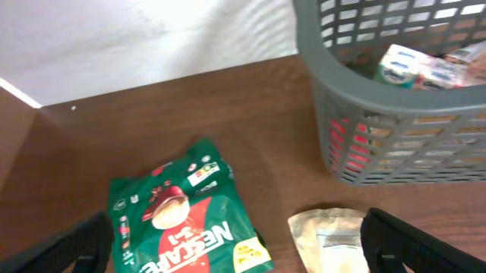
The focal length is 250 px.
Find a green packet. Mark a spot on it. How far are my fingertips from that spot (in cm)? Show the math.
Where the fingertips would meet: at (241, 224), depth ≈ 9.5 cm
Green packet: at (184, 231), depth ≈ 33.6 cm
Forward = object depth − fingertip depth = 33.6 − 9.5 = 24.1 cm
Right of the fingertips ≈ -7.9 cm
Down from the fingertips ≈ 9.6 cm
Distance = √(forward² + right² + down²) = √(24.1² + (-7.9)² + 9.6²) = 27.1 cm
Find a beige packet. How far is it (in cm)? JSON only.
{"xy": [324, 228], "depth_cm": 33.3}
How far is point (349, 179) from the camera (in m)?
0.352
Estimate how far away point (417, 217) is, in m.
0.351
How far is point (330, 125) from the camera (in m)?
0.243
